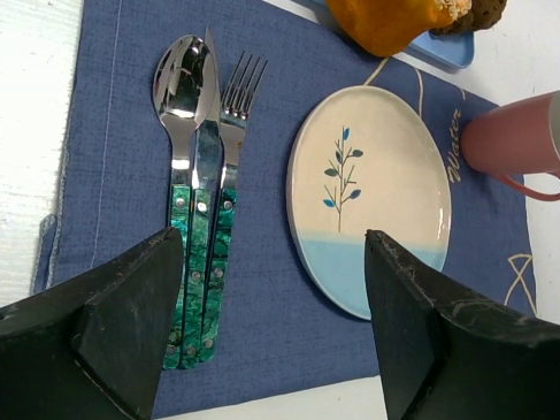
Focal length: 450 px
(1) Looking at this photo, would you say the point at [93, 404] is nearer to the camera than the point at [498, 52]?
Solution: yes
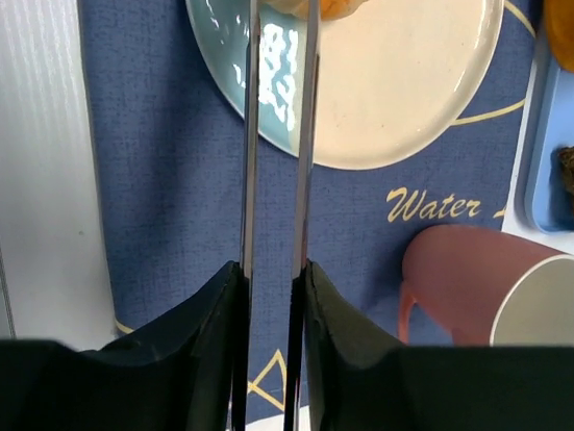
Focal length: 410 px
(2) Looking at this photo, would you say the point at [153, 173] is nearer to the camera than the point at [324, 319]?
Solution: no
